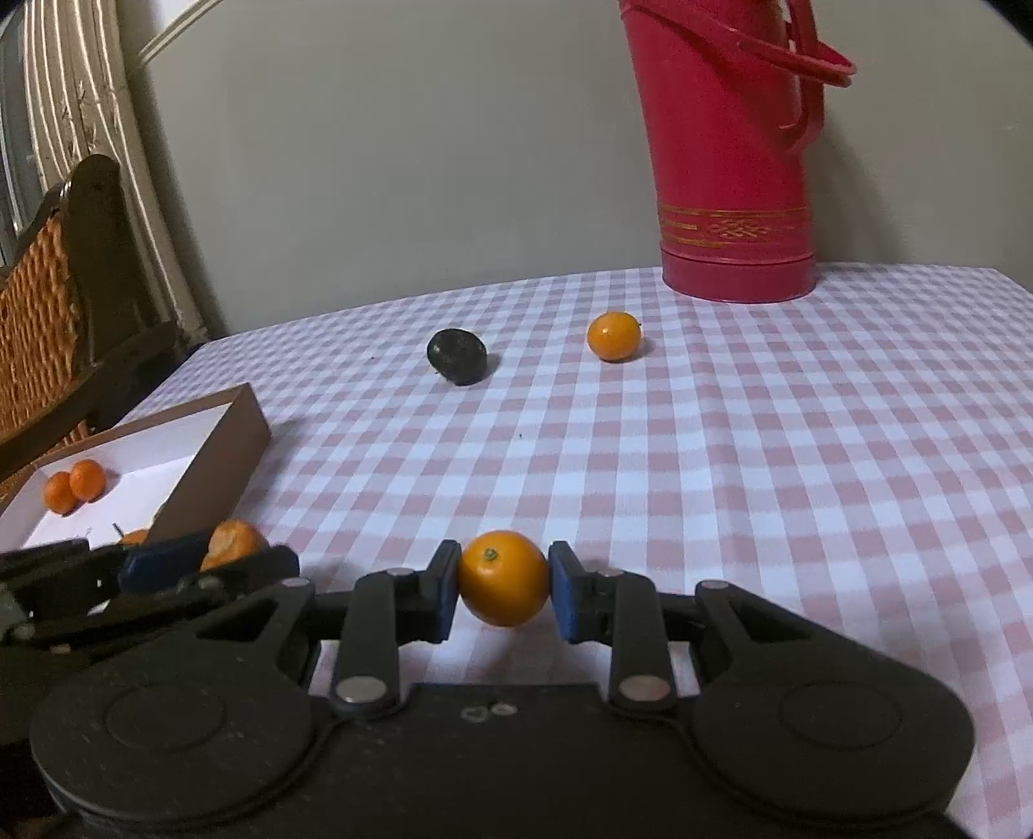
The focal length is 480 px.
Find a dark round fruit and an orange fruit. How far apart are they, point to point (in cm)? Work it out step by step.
Dark round fruit: at (457, 353), depth ≈ 31.3 cm
Orange fruit: at (503, 572), depth ≈ 12.2 cm
Difference in the image plane ≈ 9.4 cm
Depth difference = 31.3 - 12.2 = 19.1 cm
Straight-line distance = √(difference in the image plane² + depth difference²) = √(9.4² + 19.1²) = 21.3 cm
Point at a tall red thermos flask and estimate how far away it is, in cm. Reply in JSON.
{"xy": [733, 103], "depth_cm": 25.8}
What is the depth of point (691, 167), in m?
0.313
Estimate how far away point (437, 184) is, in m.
0.489
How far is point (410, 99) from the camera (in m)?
0.434
